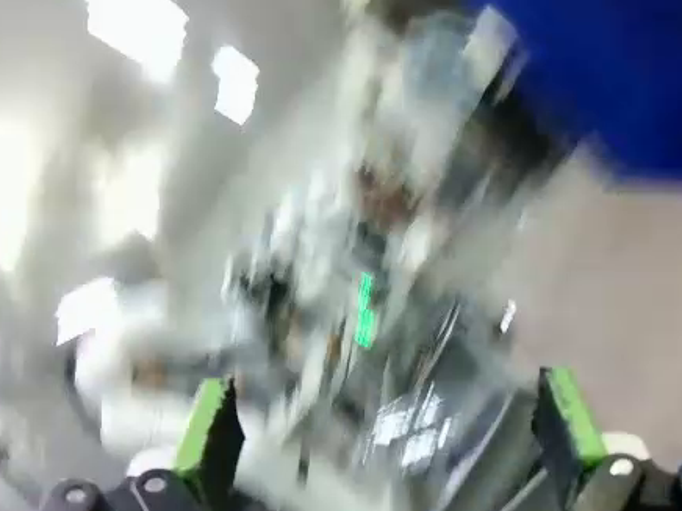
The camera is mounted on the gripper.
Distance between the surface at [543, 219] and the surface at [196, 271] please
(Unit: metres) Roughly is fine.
5.1 m
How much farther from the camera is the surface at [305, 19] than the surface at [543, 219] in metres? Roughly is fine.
3.2 m
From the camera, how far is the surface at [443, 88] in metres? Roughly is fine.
4.2 m
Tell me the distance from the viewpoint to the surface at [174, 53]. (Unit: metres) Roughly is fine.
3.1 m
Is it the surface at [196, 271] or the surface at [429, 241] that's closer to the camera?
The surface at [429, 241]
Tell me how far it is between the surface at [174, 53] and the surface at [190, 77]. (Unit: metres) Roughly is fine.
0.3 m
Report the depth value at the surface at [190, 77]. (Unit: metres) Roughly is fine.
3.5 m
